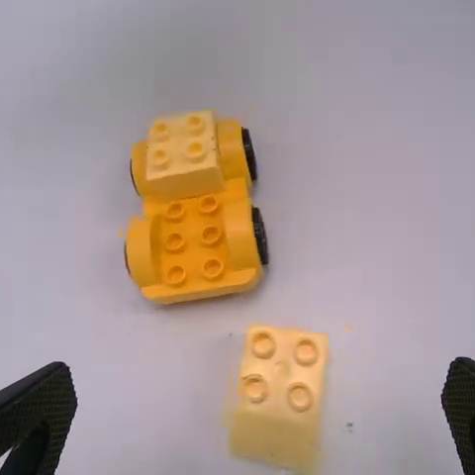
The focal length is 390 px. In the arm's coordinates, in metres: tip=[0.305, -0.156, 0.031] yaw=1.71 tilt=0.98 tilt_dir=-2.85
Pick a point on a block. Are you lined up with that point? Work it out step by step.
Block: at (274, 430)
Spot straight below the gripper: (290, 403)
Gap right in the image ≈ -0.006 m
Gap up in the image ≈ -0.008 m
Image right, in the arm's axes = (cos(yaw), sin(yaw)) = (cos(1.71), sin(1.71)) = (-0.139, 0.990)
Image up, in the arm's axes = (-sin(yaw), cos(yaw)) = (-0.990, -0.139)
Move = gap right × image right + gap up × image up = -0.006 × (-0.139, 0.990) + (-0.008) × (-0.990, -0.139) = (0.009, -0.005) m
Goal = tip + move = (0.305, -0.156) + (0.009, -0.005) = (0.314, -0.161) m
Distance to move = √(0.009² + (-0.005)²) = 0.010 m
Lined up (within 0.02 m)? 0.010 < 0.02, so yes
